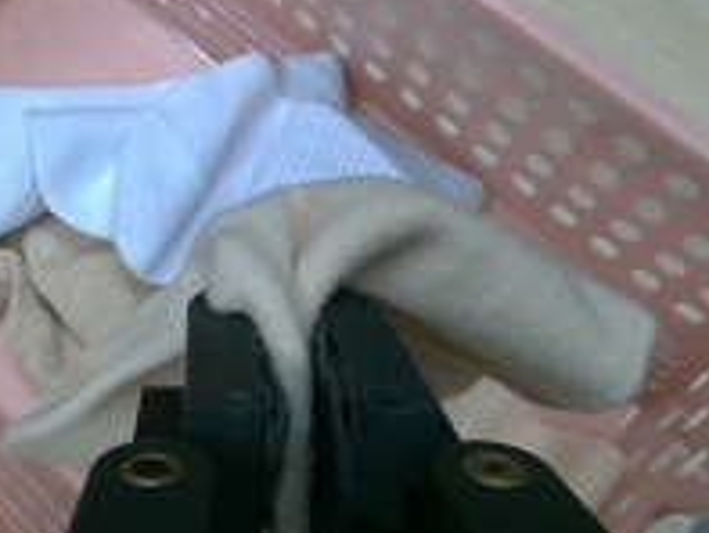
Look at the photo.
> From the camera's point of view, how much farther is the spot at pixel (520, 66) than the spot at pixel (311, 297)? Report lengths in centimeters.
11.0 cm.
> Please report how much more distance separates the camera from the spot at pixel (682, 235) than from the spot at pixel (692, 531). Report lengths in centimeters.
3.7 cm.
> Given the spot at pixel (559, 113) and the spot at pixel (307, 383), return the one closer to the camera.
The spot at pixel (307, 383).
> Depth reading at the spot at pixel (178, 243)? Report lengths in centimeters.
23.3 cm.
> How far is the spot at pixel (520, 66) located from the spot at pixel (692, 531)? Report lengths in centimeters.
11.7 cm.
